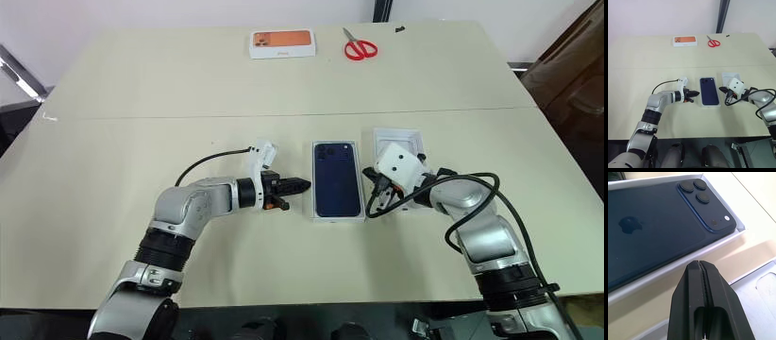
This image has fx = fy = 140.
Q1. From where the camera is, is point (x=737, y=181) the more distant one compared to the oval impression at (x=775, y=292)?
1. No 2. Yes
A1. 2. Yes

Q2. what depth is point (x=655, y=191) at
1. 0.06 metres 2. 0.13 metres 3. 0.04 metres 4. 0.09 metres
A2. 2. 0.13 metres

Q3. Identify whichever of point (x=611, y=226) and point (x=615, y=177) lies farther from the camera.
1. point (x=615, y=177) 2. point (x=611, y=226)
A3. 1. point (x=615, y=177)

